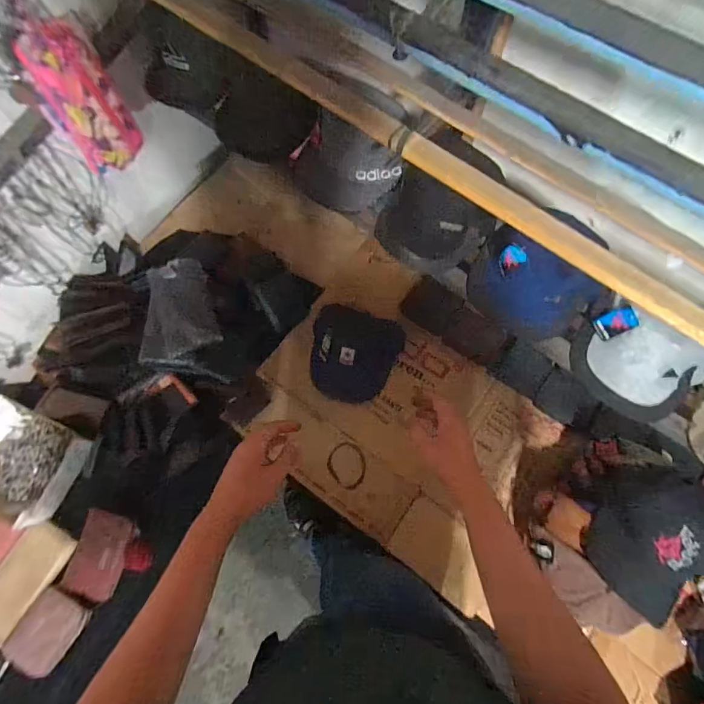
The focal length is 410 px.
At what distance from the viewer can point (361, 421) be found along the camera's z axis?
87.1cm

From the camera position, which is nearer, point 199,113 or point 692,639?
point 692,639

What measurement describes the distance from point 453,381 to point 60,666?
0.897 meters

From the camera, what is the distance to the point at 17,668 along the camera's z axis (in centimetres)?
70.1

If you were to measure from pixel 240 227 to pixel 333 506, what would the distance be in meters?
0.716

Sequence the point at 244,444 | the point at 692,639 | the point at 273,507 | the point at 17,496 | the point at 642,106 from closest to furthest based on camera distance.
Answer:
the point at 244,444 → the point at 642,106 → the point at 692,639 → the point at 17,496 → the point at 273,507

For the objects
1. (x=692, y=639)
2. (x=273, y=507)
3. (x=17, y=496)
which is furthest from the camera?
(x=273, y=507)

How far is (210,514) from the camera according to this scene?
0.470 metres

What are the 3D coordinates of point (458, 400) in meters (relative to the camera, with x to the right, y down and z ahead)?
(0.233, 0.107, 0.897)

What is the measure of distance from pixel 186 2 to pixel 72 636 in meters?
1.090

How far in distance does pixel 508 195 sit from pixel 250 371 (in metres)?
0.614

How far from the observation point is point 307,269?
104.2cm

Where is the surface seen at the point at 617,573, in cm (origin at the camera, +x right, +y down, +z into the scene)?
(39.0, 32.6, 60.1)

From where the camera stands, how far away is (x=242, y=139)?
90.0cm

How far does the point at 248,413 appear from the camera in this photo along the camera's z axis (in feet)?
2.900

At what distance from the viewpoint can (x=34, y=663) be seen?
70.6 centimetres

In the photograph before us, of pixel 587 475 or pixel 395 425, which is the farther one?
pixel 395 425

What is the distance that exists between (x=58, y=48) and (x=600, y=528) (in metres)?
1.051

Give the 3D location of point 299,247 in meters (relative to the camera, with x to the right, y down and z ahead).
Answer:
(-0.133, -0.261, 1.025)

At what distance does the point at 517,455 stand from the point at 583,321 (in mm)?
304

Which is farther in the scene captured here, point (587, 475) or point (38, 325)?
point (38, 325)

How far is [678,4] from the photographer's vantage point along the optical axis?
51.8cm

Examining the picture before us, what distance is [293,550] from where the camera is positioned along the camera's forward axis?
4.347ft
